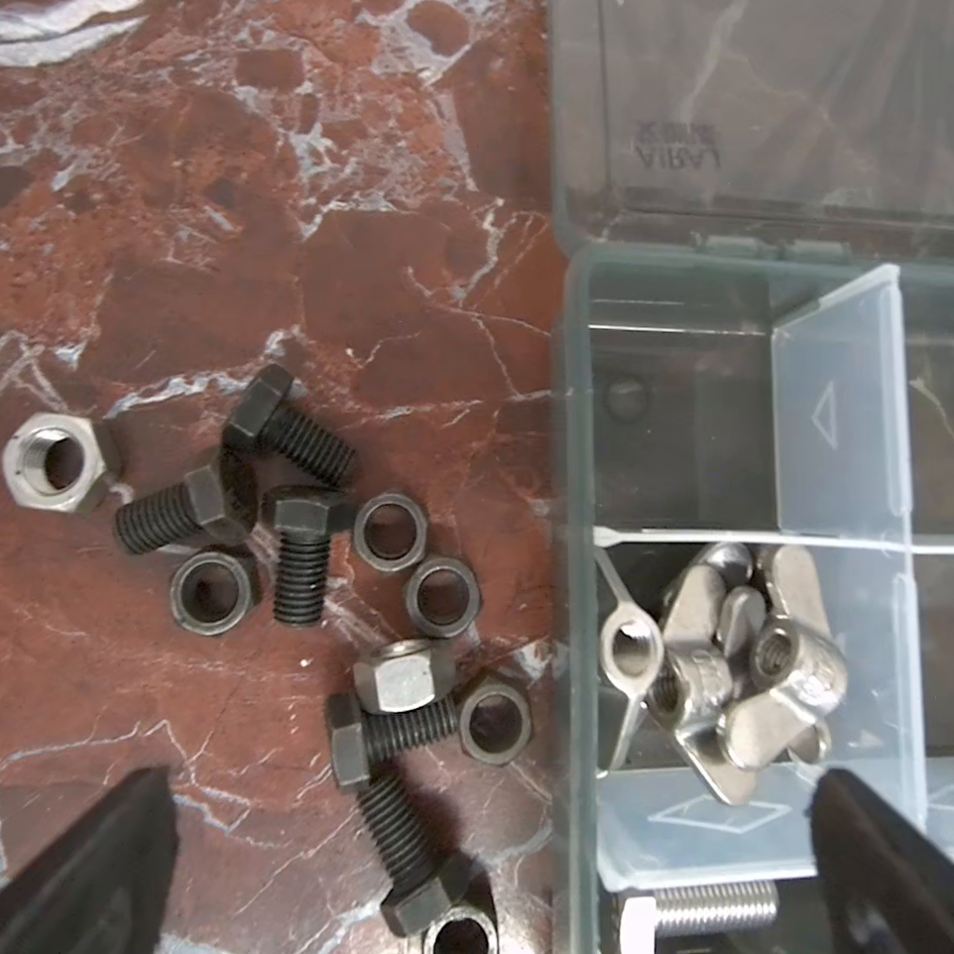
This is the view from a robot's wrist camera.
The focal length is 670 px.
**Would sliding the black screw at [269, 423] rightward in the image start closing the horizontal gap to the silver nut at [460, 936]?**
yes

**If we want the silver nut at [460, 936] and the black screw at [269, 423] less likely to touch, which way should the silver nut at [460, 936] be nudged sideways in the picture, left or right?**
right

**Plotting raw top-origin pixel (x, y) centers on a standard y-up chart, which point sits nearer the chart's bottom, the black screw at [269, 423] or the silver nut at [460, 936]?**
the black screw

